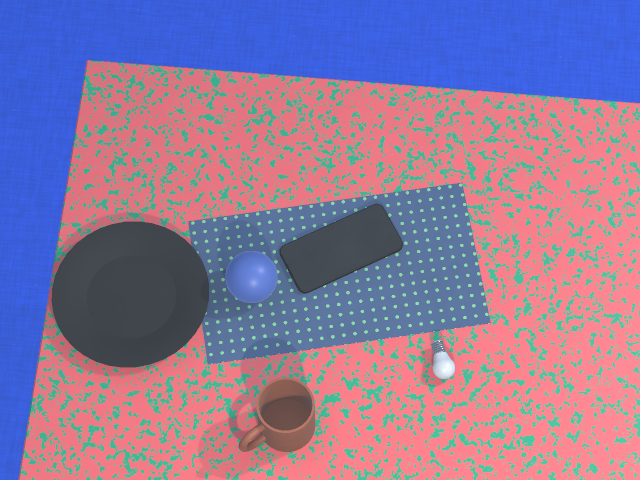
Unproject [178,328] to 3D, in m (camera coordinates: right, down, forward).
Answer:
(-0.180, 0.113, 2.355)

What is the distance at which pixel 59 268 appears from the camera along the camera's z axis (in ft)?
7.83

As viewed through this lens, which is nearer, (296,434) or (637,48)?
(296,434)

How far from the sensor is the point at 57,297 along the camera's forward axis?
2370mm

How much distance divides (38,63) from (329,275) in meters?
1.15

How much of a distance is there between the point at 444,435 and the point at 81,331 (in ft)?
1.57

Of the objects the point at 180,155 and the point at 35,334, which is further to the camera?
the point at 35,334

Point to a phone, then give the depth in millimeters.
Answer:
[341, 248], 2402 millimeters

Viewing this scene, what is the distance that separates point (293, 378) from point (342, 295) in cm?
17.1

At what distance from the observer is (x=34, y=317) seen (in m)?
3.15

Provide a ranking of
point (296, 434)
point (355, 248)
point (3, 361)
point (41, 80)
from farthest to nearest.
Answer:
point (41, 80) → point (3, 361) → point (355, 248) → point (296, 434)

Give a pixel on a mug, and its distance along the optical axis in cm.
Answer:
(282, 416), 231.5 cm

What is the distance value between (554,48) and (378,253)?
1075 mm

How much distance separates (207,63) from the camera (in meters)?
3.34

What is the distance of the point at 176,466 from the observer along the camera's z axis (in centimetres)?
229.4

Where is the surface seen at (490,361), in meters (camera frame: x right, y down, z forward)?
(0.217, 0.154, 2.347)

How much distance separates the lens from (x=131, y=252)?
7.888ft

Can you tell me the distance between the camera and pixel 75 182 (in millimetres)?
2452

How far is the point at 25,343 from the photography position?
312.6 cm
